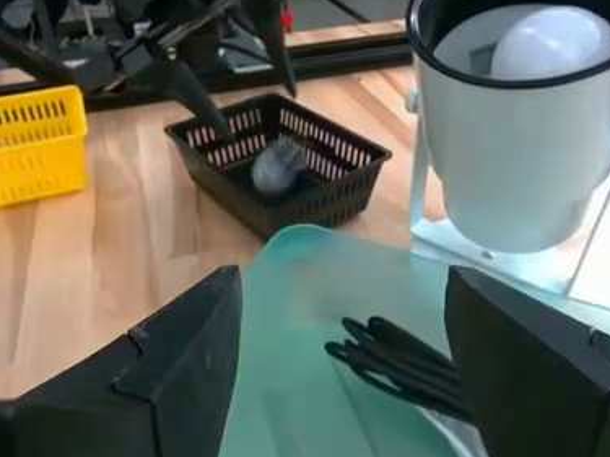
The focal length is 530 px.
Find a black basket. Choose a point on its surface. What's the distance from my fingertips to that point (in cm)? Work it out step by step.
Where the fingertips would meet: pixel (352, 294), depth ≈ 10.9 cm
Black basket: pixel (329, 195), depth ≈ 37.1 cm
Ahead = object depth − fingertip depth = 37.1 − 10.9 = 26.2 cm
Right of the fingertips ≈ 0.9 cm
Down from the fingertips ≈ -2.4 cm
Distance = √(ahead² + right² + down²) = √(26.2² + 0.9² + (-2.4)²) = 26.3 cm
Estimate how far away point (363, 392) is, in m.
0.288
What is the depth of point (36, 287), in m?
0.362
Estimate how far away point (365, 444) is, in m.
0.264
